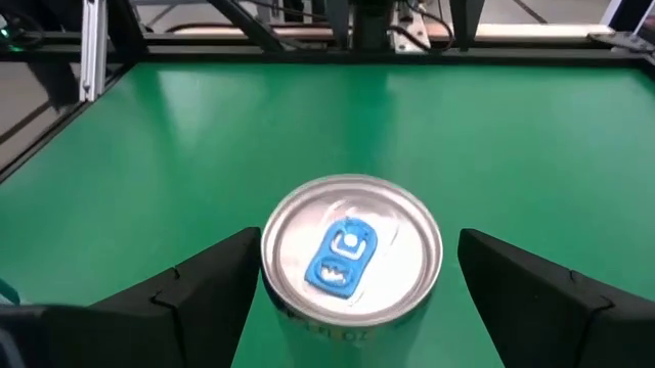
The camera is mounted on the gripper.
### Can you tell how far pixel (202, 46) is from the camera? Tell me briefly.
Close to 51.9 centimetres.

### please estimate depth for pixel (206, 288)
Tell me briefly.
About 6.9 centimetres from the camera.

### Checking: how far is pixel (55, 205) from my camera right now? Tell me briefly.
It's about 29.5 centimetres away.

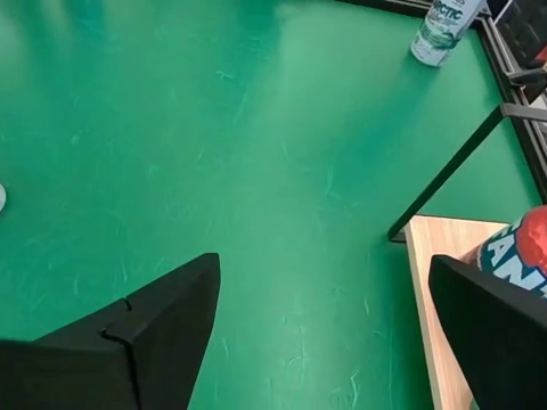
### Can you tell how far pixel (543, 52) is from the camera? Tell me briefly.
Close to 194.5 centimetres.

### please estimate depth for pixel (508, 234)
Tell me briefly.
About 23.1 centimetres from the camera.

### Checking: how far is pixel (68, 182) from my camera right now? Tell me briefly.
It's about 35.2 centimetres away.

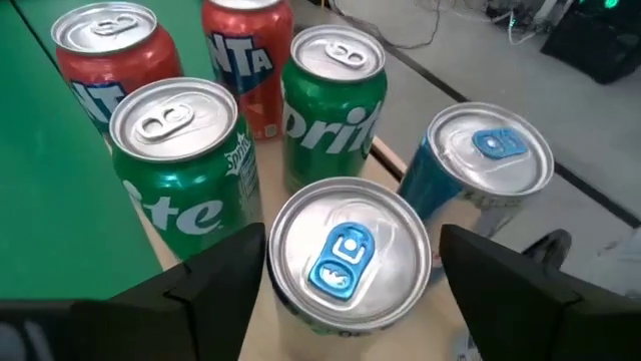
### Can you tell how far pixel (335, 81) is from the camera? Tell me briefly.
Close to 17.1 centimetres.

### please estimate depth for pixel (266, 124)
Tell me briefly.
About 28.1 centimetres from the camera.

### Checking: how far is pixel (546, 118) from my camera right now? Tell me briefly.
It's about 177.6 centimetres away.

